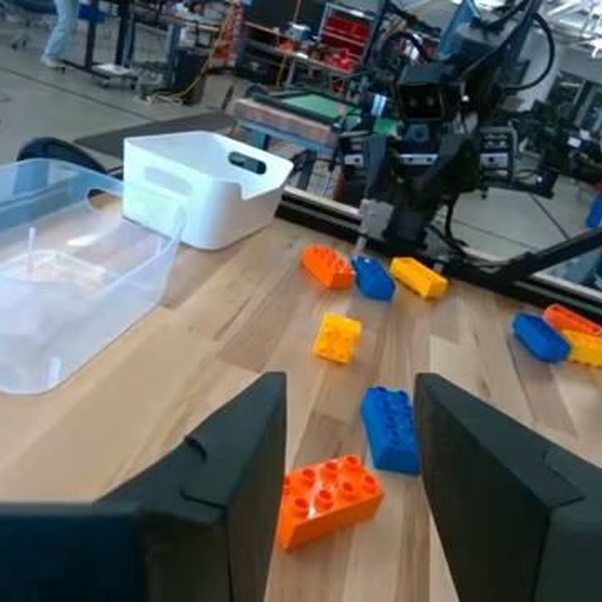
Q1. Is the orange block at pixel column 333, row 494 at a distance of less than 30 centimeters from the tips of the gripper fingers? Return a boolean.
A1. True

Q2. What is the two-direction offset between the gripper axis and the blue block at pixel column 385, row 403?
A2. 4.1 centimeters to the right, 13.6 centimeters down

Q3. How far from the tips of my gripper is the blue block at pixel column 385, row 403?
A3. 27.3 centimeters

